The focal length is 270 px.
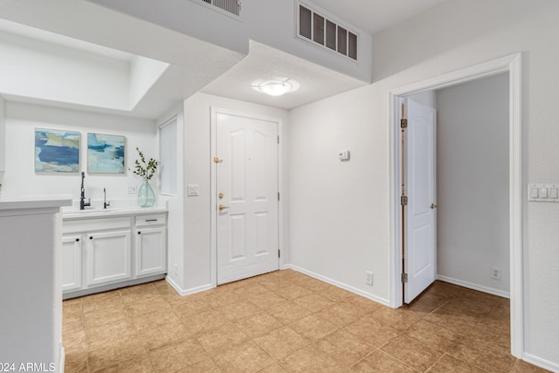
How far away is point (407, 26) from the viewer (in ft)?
8.07

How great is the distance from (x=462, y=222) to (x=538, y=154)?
1660 mm

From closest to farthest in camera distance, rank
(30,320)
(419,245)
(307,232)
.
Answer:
1. (30,320)
2. (419,245)
3. (307,232)

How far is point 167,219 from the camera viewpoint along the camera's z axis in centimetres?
347

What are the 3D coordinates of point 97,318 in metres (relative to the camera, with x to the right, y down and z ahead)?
(-1.65, 1.20, 2.50)

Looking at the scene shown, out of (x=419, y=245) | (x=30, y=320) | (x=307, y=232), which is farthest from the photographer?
(x=307, y=232)

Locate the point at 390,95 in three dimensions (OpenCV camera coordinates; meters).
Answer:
(1.06, -0.87, 2.59)

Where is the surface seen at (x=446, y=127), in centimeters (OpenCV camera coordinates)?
(205, -71, 330)

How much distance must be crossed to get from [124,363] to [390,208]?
8.07 feet

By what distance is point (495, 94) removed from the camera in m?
2.91

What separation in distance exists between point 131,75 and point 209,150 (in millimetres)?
1369

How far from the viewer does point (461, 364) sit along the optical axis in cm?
179

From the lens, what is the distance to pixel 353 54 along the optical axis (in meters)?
2.59

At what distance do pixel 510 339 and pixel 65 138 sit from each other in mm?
4789

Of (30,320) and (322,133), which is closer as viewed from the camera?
(30,320)

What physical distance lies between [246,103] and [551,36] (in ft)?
9.11

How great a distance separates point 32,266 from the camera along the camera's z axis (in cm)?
119

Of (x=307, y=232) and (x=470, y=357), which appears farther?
(x=307, y=232)

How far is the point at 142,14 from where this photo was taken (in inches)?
60.4

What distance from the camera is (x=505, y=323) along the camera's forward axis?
2289mm

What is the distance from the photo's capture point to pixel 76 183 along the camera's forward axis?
3.39 metres

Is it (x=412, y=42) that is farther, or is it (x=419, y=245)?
(x=419, y=245)

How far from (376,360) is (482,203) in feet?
7.40
